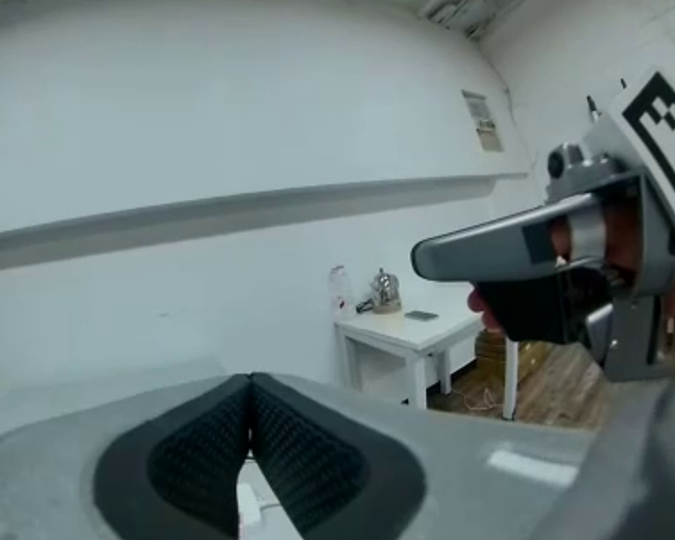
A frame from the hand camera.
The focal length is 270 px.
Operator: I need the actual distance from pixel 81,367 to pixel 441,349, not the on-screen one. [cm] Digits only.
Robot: 158.0
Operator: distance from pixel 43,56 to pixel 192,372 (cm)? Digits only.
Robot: 180.1
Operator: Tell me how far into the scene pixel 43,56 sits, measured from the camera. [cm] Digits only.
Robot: 57.8
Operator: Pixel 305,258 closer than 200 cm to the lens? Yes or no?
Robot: Yes
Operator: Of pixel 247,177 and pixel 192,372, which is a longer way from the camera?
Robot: pixel 247,177
